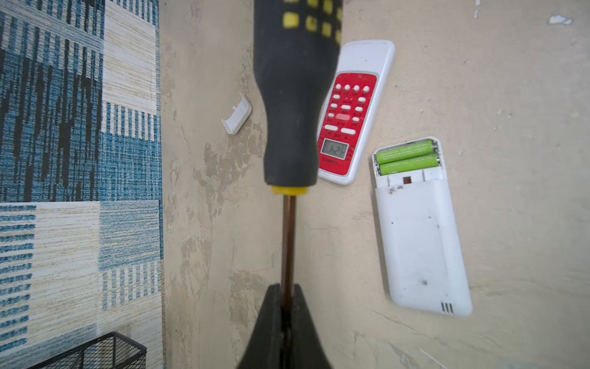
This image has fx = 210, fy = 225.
Taking leftward in the camera view as positive, is the sideways position of the white rectangular plastic remote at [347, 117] minus that of the gripper positive or negative?
Options: positive | negative
Answer: negative
If the gripper and the white rectangular plastic remote were listed in the camera's left-to-right order, would the white rectangular plastic remote come last?
Options: no | yes
Answer: yes
